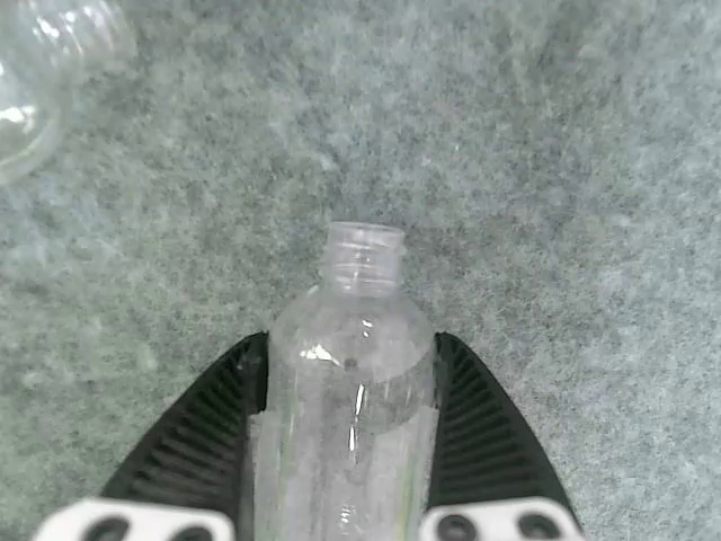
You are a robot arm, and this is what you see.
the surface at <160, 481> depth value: 8.3 cm.
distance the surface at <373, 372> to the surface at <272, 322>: 3.5 cm.
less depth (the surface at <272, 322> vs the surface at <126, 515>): The surface at <126, 515>.
